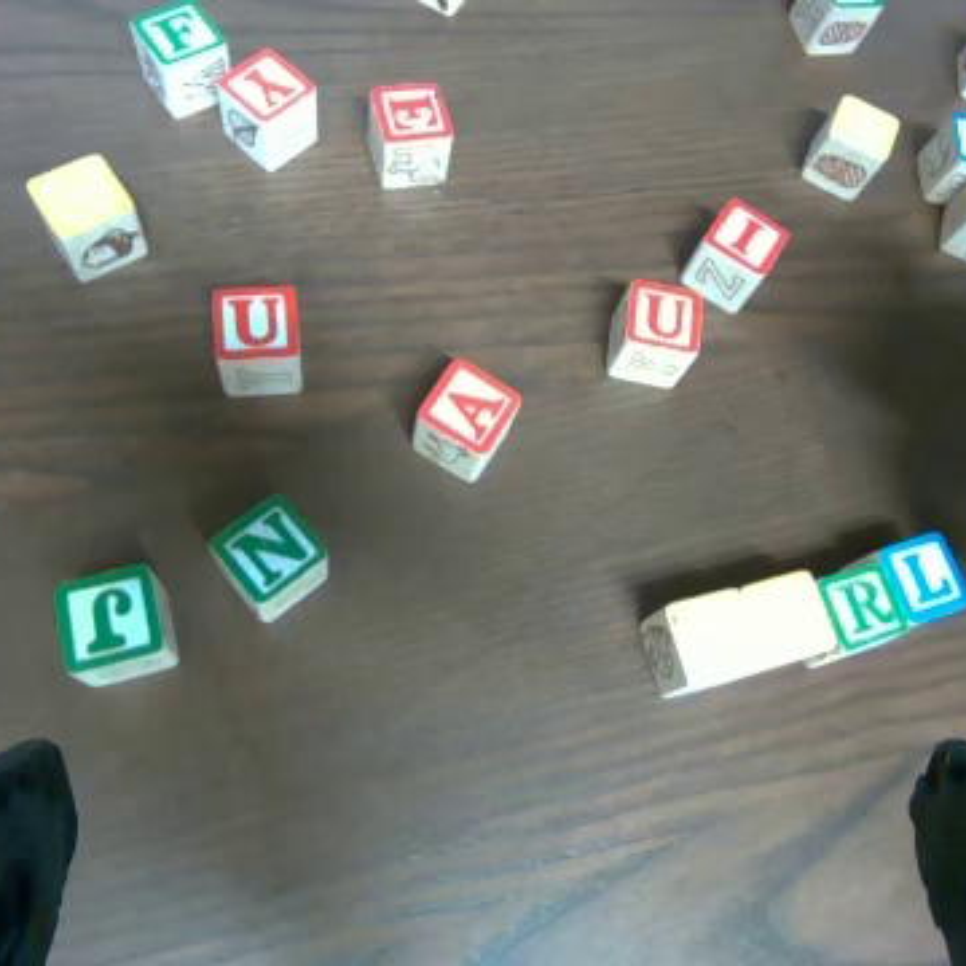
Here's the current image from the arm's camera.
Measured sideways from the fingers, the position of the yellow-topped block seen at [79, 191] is 15.2 cm left.
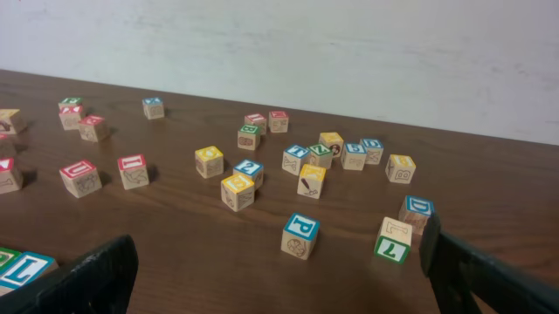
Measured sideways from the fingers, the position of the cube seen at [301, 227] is 2.4 cm right.
